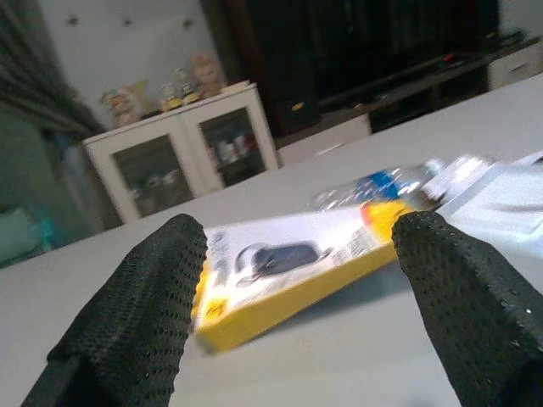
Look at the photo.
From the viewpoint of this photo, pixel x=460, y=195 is 315mm away.
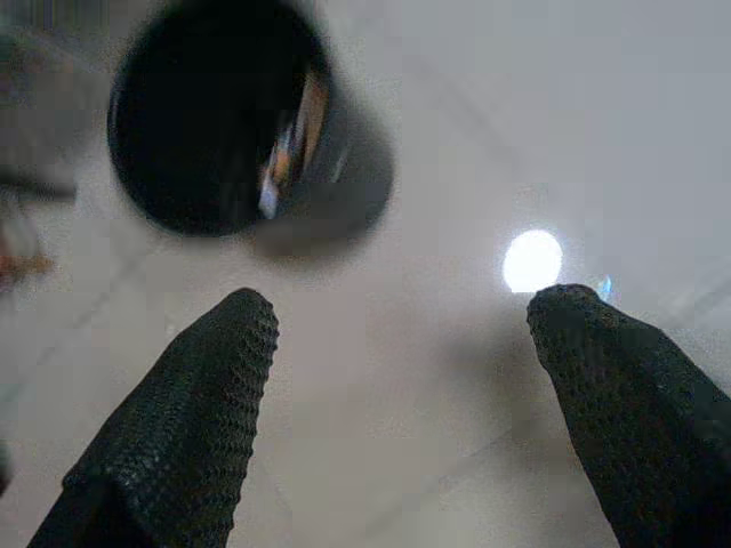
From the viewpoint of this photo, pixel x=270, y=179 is 605mm away.
